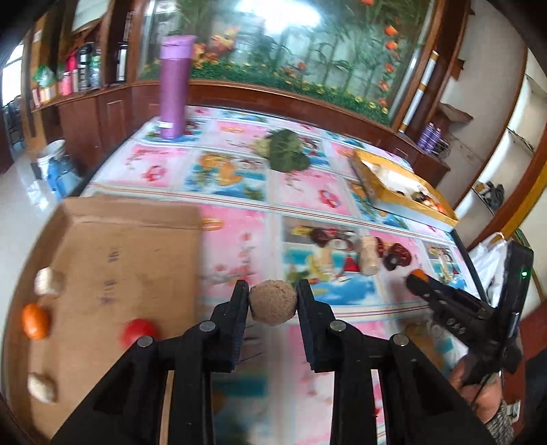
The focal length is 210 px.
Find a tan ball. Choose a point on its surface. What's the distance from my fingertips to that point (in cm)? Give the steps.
Where the fingertips would meet: at (272, 285), depth ≈ 13.1 cm
Tan ball: at (272, 304), depth ≈ 10.7 cm
Forward = object depth - fingertip depth = 10.7 - 13.1 = -2.4 cm
Right of the fingertips ≈ 0.0 cm
Down from the fingertips ≈ 0.4 cm
Total distance = √(forward² + right² + down²) = √((-2.4)² + 0.0² + 0.4²) = 2.4 cm
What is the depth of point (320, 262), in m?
0.255
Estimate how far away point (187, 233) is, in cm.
23.3
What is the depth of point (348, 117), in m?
1.147
